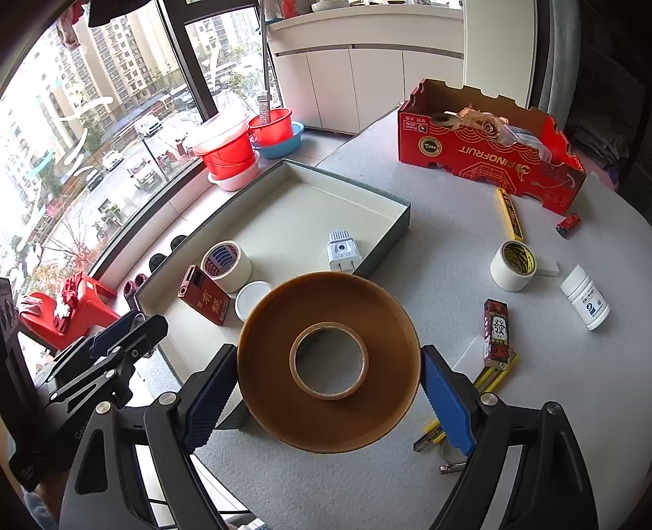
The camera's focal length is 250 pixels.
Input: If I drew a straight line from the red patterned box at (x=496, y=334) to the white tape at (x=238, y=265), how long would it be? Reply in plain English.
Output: Estimated: 25.6 centimeters.
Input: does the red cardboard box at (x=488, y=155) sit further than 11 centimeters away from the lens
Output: yes
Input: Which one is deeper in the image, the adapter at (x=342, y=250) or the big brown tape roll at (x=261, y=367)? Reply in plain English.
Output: The adapter, I'd say.
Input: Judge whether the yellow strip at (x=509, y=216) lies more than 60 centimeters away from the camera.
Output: no
